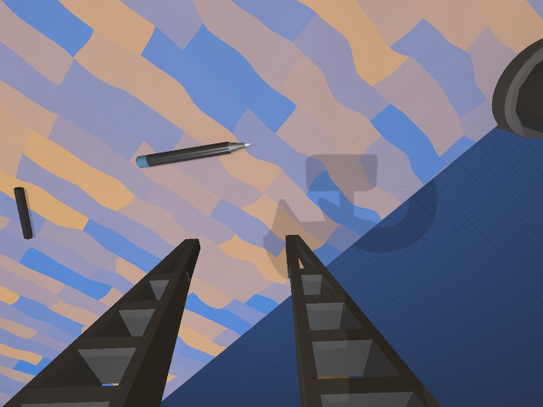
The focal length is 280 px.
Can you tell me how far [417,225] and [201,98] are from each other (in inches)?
54.52

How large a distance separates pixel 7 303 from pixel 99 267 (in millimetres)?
171

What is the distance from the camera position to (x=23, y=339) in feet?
1.457

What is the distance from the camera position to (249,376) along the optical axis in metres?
2.008

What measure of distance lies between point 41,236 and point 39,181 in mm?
80

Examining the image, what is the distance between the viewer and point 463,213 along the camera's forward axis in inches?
53.17

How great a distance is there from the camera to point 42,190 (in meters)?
0.317

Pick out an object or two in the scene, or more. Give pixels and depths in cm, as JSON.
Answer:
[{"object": "marker", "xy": [188, 153], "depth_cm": 28.4}]

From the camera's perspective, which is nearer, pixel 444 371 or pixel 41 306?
pixel 41 306

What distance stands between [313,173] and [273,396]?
2.378 metres

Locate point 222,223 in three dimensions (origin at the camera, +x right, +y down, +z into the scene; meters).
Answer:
(-0.060, 0.024, 0.339)

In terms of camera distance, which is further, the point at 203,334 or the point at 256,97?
the point at 203,334

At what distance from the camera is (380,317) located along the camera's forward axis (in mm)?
1708

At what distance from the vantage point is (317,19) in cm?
24.0

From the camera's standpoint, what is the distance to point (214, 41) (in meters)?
0.247

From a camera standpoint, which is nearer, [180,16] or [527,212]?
[180,16]

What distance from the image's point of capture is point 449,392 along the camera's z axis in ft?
6.925

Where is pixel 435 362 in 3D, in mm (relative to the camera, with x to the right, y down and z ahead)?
(1147, 1111, 1930)
